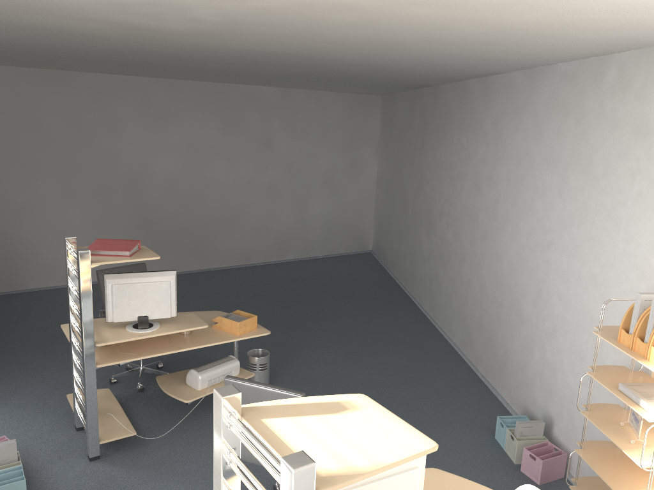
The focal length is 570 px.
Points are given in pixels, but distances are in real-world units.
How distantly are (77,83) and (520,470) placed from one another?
709 centimetres

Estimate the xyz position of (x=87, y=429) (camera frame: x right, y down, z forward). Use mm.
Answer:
(-1707, 1320, 4042)

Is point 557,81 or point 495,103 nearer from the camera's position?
point 557,81

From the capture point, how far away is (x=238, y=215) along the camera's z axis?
30.9 ft

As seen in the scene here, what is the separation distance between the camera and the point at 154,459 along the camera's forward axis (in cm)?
415

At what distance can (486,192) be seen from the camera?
573 cm

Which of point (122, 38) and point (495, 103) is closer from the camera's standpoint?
point (122, 38)

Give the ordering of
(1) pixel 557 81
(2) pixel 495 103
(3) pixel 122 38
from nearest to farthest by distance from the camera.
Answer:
(3) pixel 122 38 < (1) pixel 557 81 < (2) pixel 495 103

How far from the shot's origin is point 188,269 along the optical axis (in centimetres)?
911

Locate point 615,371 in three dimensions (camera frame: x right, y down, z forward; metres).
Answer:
(1.68, 0.73, 3.29)

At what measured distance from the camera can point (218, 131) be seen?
8929 mm

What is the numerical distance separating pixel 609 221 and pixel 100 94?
267 inches

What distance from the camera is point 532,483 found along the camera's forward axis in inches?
160

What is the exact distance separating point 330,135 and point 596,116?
258 inches

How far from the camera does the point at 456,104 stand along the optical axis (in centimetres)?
662

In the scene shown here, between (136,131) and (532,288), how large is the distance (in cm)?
603

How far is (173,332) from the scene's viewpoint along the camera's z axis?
13.9ft

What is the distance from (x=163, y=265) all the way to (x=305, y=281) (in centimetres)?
224

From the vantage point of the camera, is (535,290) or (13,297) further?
(13,297)

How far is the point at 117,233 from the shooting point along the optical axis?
838 centimetres

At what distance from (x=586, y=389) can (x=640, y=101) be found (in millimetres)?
1960

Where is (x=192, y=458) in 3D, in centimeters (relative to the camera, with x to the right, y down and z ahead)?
(-99, 158, 419)

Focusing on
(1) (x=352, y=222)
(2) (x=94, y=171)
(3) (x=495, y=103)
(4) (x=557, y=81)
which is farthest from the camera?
(1) (x=352, y=222)
